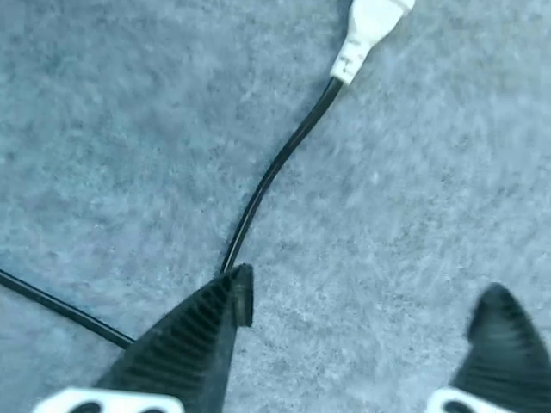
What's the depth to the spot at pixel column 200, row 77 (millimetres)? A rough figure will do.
~155 mm
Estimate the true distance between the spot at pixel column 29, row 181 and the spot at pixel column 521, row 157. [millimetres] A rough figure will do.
~204 mm
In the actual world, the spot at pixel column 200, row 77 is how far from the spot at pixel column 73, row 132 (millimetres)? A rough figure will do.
~54 mm
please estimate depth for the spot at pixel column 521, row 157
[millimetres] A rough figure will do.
~167 mm
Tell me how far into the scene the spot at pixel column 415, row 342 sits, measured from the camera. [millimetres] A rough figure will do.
~177 mm
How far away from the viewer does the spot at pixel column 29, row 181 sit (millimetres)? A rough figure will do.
~156 mm
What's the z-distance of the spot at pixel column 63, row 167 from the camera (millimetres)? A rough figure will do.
~156 mm
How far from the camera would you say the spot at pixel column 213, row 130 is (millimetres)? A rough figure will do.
~158 mm
